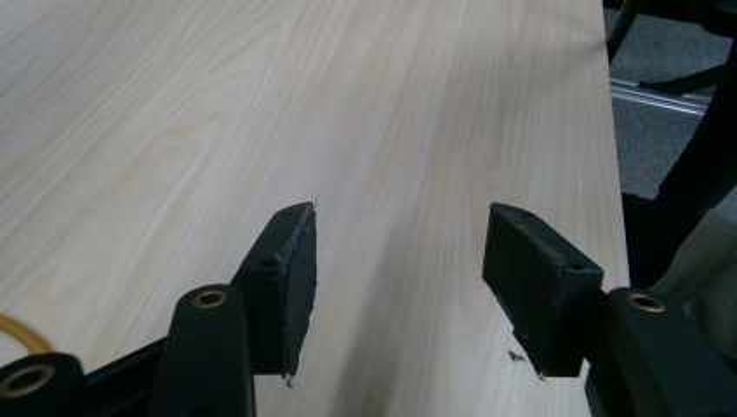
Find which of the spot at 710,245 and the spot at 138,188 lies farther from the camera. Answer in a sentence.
The spot at 710,245 lies farther out.
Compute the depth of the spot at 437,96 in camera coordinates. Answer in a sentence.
It's roughly 23.9 centimetres from the lens.
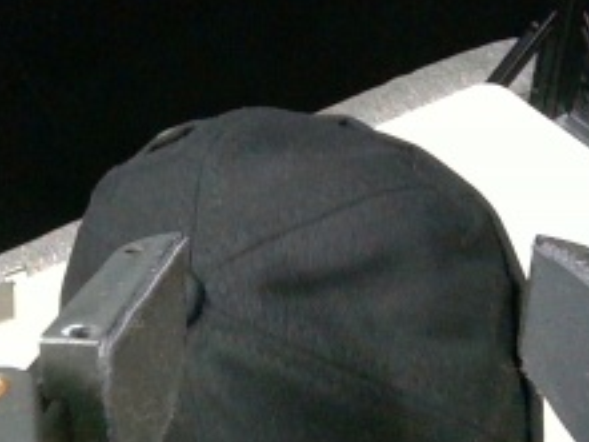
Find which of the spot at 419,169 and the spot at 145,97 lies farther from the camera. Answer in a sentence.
The spot at 145,97 lies farther out.
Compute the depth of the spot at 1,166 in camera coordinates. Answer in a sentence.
It's roughly 109.3 centimetres from the lens.
